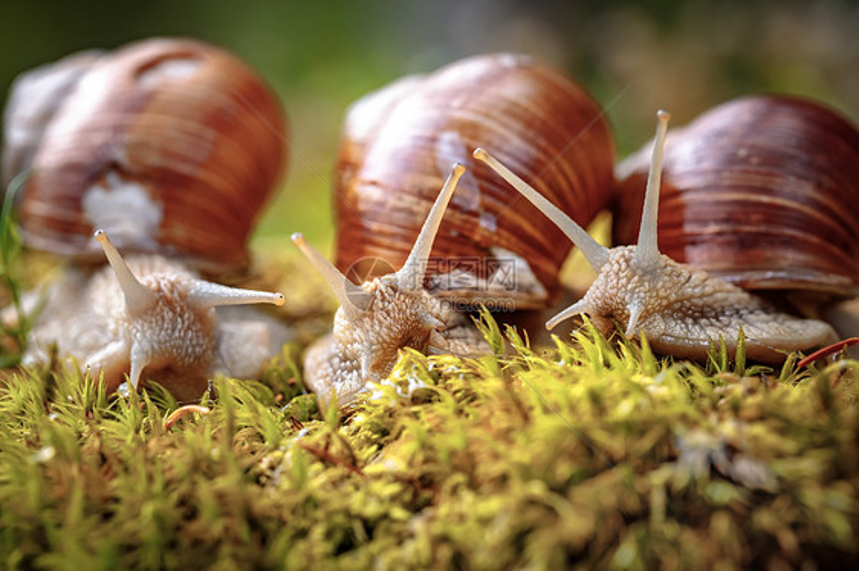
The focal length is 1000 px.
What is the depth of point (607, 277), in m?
0.111
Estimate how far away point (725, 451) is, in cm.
8.9
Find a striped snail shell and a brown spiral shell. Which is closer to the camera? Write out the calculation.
Striped snail shell: at (482, 202), depth ≈ 11.9 cm
Brown spiral shell: at (145, 151), depth ≈ 14.1 cm
Comparison: 11.9 < 14.1
Closer to the camera: striped snail shell
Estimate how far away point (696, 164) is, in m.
0.122
